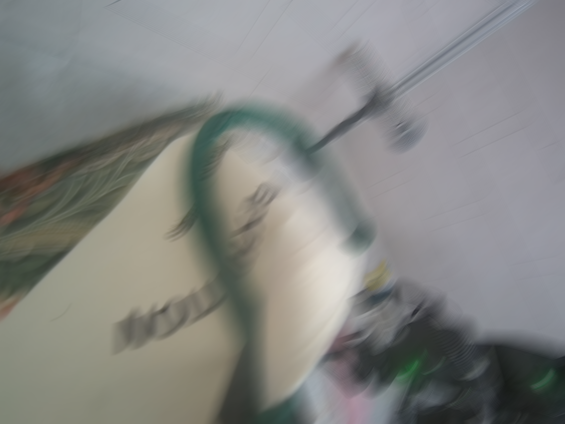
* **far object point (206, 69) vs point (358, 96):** point (358, 96)
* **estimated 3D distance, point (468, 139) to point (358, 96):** 0.32 metres
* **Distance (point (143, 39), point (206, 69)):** 0.12 metres
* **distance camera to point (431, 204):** 0.78 metres
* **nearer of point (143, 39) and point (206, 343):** point (206, 343)
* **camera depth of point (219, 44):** 0.41 metres
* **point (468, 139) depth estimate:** 0.71 metres
